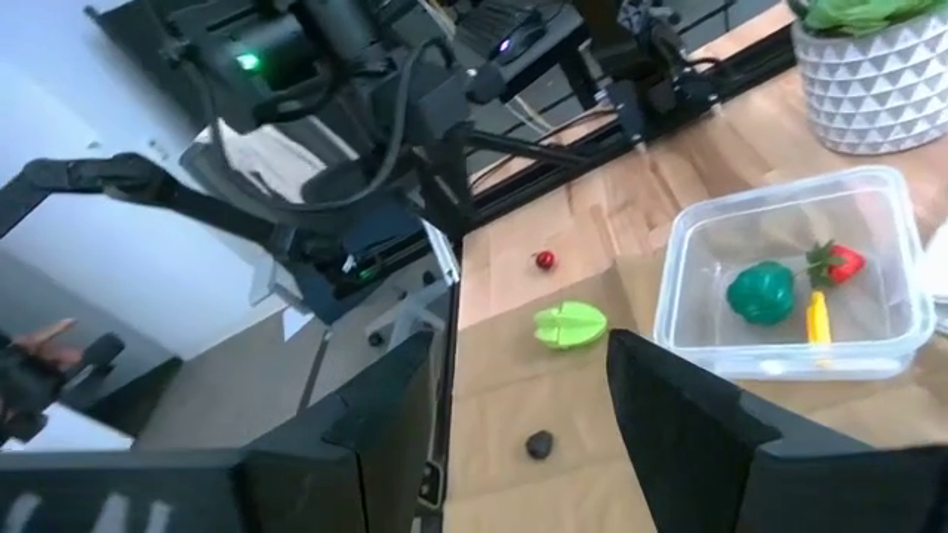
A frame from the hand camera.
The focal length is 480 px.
- After going 19 centimeters forward, am I still short of the green ball at pixel (762, 301)? Return a boolean.
- True
- Guess how far the small red toy strawberry at pixel (834, 261) is from the lens. Answer in a sentence.
- The depth at the small red toy strawberry at pixel (834, 261) is 37.8 centimeters.
- How far is the small red toy strawberry at pixel (834, 261) displaced sideways from the gripper fingers? Answer in a sentence.
- Taken left-right from the claw, the small red toy strawberry at pixel (834, 261) is located 26.8 centimeters right.
- Compared with the jaws, is the green ball at pixel (762, 301) on the left or the right? Answer in a sentence.
- With the gripper as reference, the green ball at pixel (762, 301) sits to the right.
